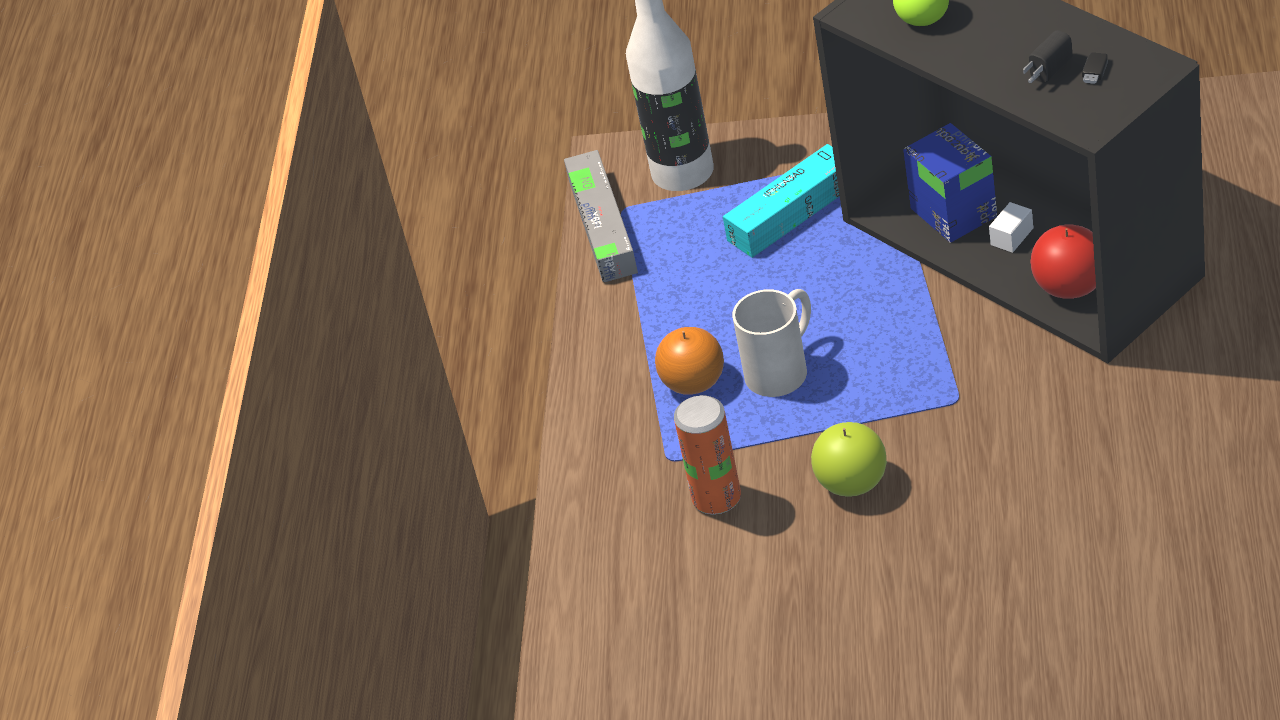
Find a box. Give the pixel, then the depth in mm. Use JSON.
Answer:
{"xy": [600, 216], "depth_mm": 3269}

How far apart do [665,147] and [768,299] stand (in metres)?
0.318

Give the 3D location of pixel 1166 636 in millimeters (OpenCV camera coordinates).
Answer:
(517, 271, 2755)

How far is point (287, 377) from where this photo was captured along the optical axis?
2.992m

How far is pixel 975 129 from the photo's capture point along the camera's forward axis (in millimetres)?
3249

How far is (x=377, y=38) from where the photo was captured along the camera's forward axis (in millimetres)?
4809

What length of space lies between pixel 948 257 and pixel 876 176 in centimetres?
14.4

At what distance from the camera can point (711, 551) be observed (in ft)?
9.607

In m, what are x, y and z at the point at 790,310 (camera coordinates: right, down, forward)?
(0.164, -0.054, 3.048)

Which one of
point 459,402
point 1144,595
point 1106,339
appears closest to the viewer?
point 1144,595

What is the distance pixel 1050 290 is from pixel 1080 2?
161.6 centimetres

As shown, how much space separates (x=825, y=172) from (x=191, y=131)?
5.762 ft

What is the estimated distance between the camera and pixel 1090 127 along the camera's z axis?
2843 mm

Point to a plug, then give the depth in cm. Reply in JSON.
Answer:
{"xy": [1094, 67], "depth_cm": 289.4}

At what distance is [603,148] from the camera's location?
11.206 ft

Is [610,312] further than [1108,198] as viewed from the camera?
Yes

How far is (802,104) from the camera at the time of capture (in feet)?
14.777

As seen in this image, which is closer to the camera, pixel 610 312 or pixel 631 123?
pixel 610 312

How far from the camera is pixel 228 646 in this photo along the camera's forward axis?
270.9cm
